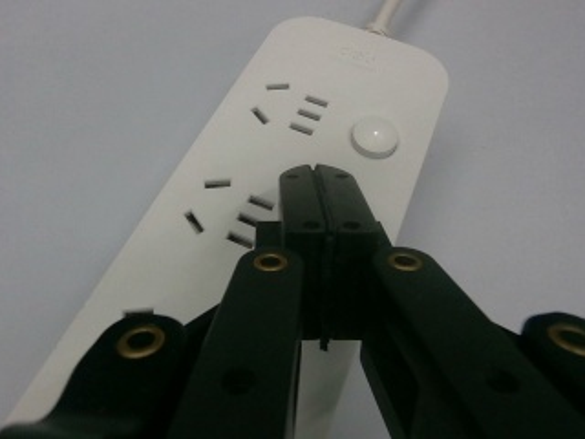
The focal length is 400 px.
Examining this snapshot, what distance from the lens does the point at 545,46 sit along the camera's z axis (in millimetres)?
196

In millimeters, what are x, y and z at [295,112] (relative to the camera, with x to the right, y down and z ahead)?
(1, -36, 132)

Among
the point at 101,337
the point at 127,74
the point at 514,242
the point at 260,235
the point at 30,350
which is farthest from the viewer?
the point at 127,74

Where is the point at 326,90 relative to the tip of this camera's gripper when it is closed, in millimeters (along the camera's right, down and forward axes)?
(4, -46, 25)

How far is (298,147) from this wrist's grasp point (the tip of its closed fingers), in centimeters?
2.9

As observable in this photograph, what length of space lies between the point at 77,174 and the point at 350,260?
0.126m

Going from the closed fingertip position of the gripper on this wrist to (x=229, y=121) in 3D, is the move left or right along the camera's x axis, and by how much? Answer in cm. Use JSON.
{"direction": "left", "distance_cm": 2.9}

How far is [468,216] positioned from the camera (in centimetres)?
15.3

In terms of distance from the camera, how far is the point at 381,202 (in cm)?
11.7

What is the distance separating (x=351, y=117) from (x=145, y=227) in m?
0.074

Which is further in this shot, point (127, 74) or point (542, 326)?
point (127, 74)

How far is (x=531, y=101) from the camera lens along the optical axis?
180 millimetres

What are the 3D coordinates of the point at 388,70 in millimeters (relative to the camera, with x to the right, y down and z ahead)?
(34, -53, 142)

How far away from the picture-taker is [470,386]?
1.99 inches

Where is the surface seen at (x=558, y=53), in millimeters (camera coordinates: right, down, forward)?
(129, -81, 194)

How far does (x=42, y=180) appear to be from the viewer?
0.509ft

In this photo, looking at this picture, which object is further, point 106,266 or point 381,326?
point 106,266

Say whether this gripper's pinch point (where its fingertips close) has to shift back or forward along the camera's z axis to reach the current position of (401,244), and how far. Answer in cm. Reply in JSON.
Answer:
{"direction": "forward", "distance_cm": 3.5}

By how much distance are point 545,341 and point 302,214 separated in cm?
4.9

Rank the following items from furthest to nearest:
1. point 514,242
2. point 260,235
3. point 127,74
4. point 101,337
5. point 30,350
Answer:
point 127,74, point 514,242, point 30,350, point 260,235, point 101,337

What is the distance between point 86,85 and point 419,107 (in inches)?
5.73

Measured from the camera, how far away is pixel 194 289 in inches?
4.07

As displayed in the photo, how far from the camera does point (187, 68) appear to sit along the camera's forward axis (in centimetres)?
18.4

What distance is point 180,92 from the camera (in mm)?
177

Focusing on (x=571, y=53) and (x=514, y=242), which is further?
(x=571, y=53)
